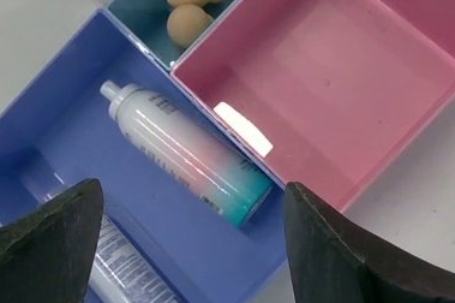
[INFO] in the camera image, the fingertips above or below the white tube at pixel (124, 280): above
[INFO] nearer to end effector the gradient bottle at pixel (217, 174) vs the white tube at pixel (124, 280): gradient bottle
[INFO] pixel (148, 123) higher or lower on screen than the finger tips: higher
